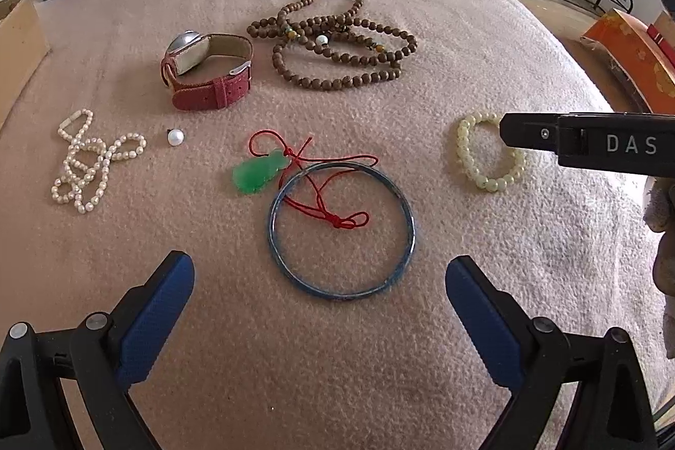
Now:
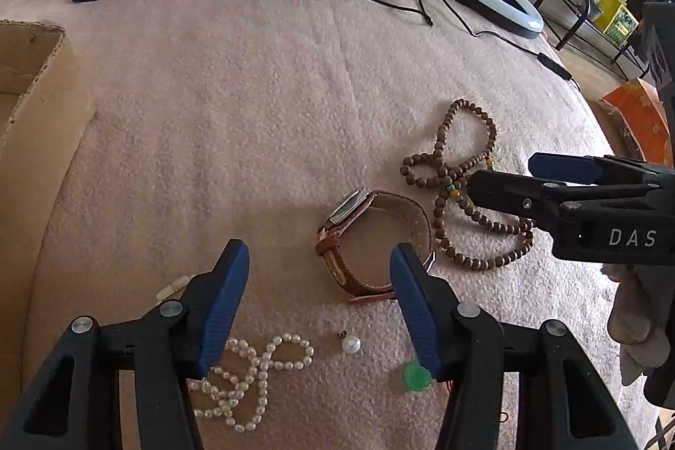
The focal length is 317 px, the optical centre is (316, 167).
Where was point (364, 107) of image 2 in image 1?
[230, 4]
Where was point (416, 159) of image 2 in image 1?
[263, 22]
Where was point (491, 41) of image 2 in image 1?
out of view
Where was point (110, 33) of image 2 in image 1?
[67, 8]
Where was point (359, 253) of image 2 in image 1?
[199, 80]
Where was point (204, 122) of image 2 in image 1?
[114, 34]
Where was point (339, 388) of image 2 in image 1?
[162, 175]
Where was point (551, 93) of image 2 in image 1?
out of view
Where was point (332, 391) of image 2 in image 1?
[156, 178]
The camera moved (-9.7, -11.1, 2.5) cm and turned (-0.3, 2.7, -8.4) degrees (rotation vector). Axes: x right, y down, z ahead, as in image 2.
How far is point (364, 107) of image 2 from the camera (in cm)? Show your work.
In image 1: (230, 4)
Lens distortion: too large to triangulate
Depth by eye ≈ 21.0 cm
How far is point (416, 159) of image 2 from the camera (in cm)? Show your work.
In image 1: (263, 22)
Lens distortion: too large to triangulate
Depth by eye ≈ 19.1 cm
